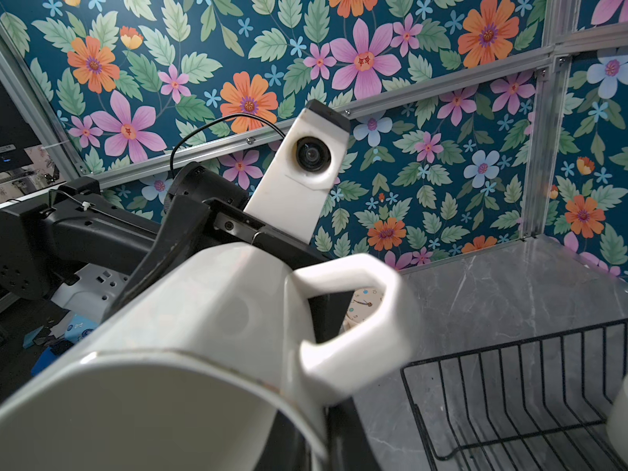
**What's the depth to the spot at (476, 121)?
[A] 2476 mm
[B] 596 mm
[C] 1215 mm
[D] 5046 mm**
[B] 596 mm

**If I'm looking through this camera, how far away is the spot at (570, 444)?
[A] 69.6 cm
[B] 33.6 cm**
[B] 33.6 cm

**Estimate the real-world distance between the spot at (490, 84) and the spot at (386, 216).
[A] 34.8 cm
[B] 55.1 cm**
[A] 34.8 cm

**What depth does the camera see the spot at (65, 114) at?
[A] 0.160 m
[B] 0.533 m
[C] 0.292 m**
[B] 0.533 m

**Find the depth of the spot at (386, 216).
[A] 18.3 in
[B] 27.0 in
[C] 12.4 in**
[B] 27.0 in

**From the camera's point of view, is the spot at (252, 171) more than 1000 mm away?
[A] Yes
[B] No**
[B] No

